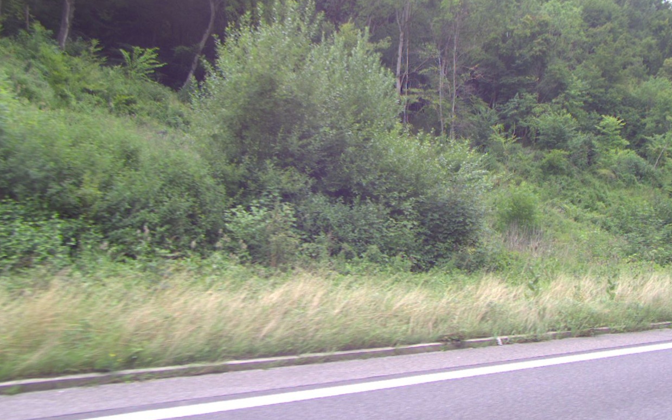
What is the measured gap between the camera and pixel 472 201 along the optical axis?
53.2ft

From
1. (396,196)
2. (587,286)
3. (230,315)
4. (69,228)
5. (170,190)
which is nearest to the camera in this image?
(230,315)

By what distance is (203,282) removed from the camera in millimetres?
9346

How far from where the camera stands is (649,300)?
12341 millimetres

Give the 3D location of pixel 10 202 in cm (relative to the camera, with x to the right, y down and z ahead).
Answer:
(-583, -14, 936)

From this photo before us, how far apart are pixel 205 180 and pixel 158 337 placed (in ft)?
20.0

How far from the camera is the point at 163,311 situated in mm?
6996

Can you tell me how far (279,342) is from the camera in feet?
23.2

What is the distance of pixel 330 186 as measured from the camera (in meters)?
15.3

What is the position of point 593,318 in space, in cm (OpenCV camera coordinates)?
(525, 214, 1098)

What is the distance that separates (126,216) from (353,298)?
15.7ft

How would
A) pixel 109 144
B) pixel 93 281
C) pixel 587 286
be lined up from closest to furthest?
pixel 93 281 → pixel 109 144 → pixel 587 286

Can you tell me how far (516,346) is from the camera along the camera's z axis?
28.5 ft

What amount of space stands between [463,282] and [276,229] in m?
4.52

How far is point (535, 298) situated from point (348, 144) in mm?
6408

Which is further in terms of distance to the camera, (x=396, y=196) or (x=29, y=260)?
(x=396, y=196)

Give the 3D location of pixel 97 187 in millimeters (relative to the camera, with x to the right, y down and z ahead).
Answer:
(-4738, -433, 10489)

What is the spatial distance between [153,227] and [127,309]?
3889 millimetres

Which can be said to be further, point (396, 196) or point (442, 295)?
point (396, 196)

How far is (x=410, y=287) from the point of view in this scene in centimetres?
1111

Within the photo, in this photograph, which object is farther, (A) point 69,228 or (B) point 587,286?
(B) point 587,286

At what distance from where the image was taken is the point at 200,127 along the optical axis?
49.3 feet

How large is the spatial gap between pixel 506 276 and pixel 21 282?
1133cm
